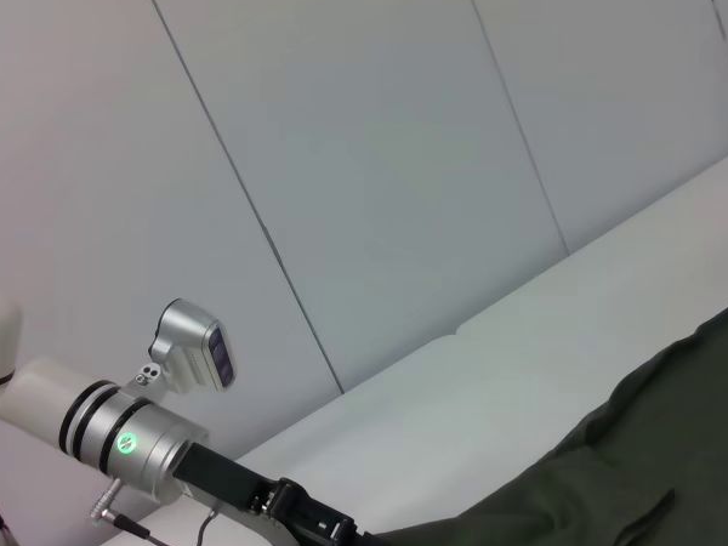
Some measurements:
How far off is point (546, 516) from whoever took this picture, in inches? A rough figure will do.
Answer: The depth is 19 in.
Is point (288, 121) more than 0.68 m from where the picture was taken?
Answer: yep
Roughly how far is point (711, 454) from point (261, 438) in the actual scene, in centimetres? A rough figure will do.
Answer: Around 57 cm, point to point.
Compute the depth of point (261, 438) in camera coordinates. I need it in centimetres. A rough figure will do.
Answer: 92 cm.
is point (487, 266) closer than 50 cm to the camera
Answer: nope
